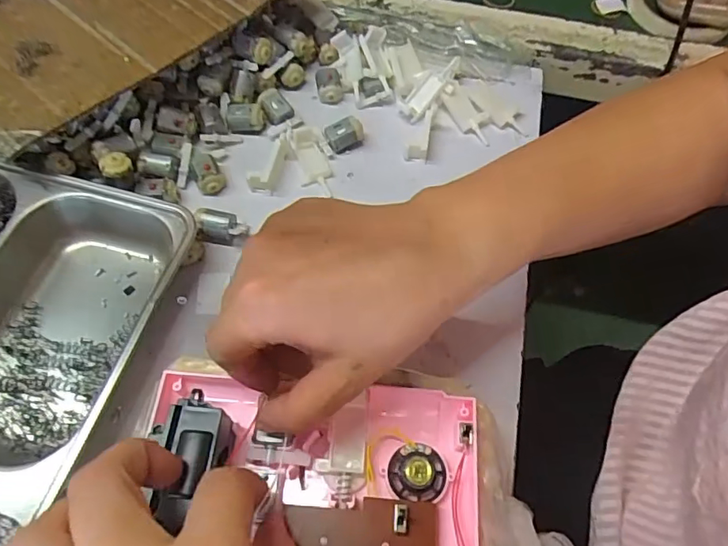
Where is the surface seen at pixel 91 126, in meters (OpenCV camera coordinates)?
(-0.187, -0.101, 0.366)

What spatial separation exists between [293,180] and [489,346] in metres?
0.18

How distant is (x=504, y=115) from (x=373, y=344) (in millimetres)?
284

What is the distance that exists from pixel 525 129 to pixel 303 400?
30.1 centimetres

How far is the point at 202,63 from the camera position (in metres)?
0.40

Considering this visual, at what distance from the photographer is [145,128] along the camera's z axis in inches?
15.25

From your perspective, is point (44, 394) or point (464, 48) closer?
point (44, 394)

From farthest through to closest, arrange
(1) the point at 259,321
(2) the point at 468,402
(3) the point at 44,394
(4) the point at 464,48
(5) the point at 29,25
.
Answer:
(4) the point at 464,48, (5) the point at 29,25, (3) the point at 44,394, (2) the point at 468,402, (1) the point at 259,321

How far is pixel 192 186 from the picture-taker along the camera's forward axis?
38.6cm

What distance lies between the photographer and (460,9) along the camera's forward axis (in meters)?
0.48

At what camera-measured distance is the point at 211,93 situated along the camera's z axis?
0.41 m

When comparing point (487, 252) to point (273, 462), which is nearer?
point (487, 252)

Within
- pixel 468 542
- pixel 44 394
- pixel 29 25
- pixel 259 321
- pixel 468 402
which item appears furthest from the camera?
pixel 29 25

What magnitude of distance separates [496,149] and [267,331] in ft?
0.92

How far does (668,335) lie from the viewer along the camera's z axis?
339 millimetres

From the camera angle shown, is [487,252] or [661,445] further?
[661,445]

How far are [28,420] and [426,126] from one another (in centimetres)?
33.3

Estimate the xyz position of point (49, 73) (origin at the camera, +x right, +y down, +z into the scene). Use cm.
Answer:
(-20.5, -13.0, 34.7)

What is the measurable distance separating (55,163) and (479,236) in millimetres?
282

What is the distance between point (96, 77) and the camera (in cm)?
34.8

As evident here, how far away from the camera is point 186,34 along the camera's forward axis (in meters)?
0.38

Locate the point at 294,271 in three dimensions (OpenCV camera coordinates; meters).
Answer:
(-0.027, 0.000, 0.209)

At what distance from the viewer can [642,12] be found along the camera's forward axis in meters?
0.49
